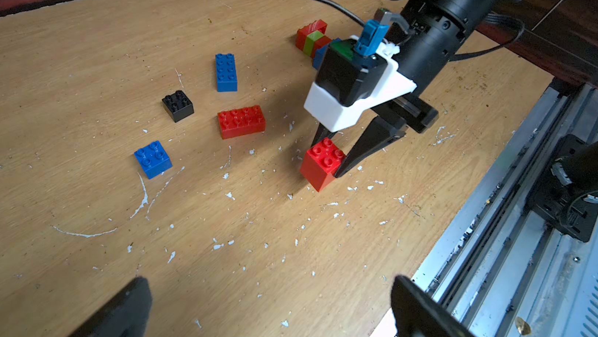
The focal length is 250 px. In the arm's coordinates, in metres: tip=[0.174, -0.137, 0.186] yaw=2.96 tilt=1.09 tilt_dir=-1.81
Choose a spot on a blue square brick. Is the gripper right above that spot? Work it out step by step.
Blue square brick: at (152, 156)
Where the gripper would land: (243, 316)
Error right in the picture ~ -0.118 m
Error up in the picture ~ 0.152 m
Picture right, in the arm's axes = (cos(yaw), sin(yaw)) = (cos(2.96), sin(2.96)) = (-0.984, 0.181)
Picture up, in the arm's axes = (-sin(yaw), cos(yaw)) = (-0.181, -0.984)
Move = error right * picture right + error up * picture up = -0.118 * (-0.984, 0.181) + 0.152 * (-0.181, -0.984) = (0.089, -0.171) m
Goal = tip + move = (0.174, -0.137) + (0.089, -0.171) = (0.263, -0.308) m
Distance to move = sqrt(0.089**2 + (-0.171)**2) = 0.193 m
Lined up (within 0.02 m)? 0.193 >= 0.02, so no
